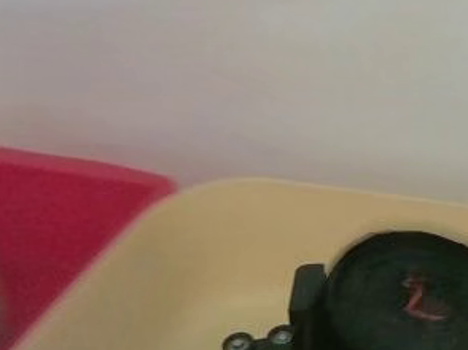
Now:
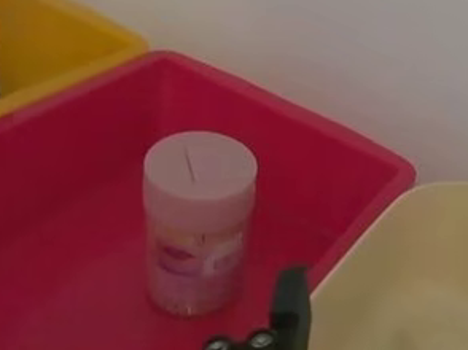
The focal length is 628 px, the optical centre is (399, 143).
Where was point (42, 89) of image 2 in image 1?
out of view
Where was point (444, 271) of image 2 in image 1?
[236, 279]
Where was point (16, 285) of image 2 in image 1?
out of view
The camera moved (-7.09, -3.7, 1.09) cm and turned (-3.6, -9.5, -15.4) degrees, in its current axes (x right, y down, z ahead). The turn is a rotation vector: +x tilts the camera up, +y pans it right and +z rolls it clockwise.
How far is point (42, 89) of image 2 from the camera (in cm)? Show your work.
Same point in image 1: out of view, so can't triangulate
Depth ≈ 31.8 cm
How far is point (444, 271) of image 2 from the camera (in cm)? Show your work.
Same point in image 1: (236, 279)
Lens distortion: small
Without the rotation = (236, 279) rotated by (3.6, 9.5, 15.4) degrees = (320, 203)
Shift in x = 320 - 444 = -124 px
Pixels from centre = 320 - 399 = -79 px
Depth = (focal length × move right - pixels from centre × move ahead) / shift = (628 × (-7.09) - (-79) × 1.09) / (-124) = (-4452.52 - (-86.11)) / (-124) = -4366.41 / (-124) = 35.2 cm
